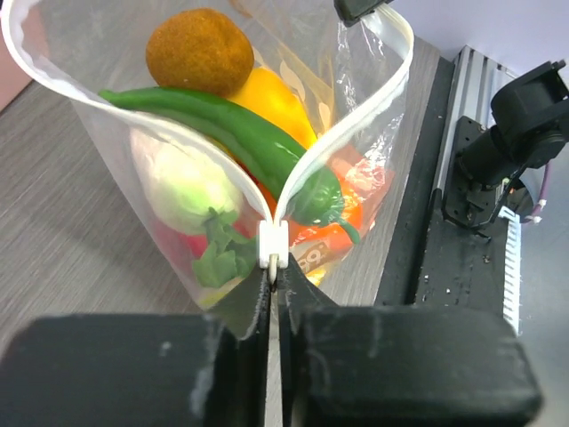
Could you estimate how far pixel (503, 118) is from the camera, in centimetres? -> About 38.4 cm from the camera.
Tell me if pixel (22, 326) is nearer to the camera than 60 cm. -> Yes
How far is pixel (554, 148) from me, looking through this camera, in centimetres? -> About 36.3 cm from the camera.
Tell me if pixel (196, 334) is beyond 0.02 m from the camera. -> Yes
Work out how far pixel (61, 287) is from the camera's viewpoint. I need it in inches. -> It's 10.8 in away.
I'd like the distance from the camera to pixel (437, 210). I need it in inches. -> The depth is 16.9 in.
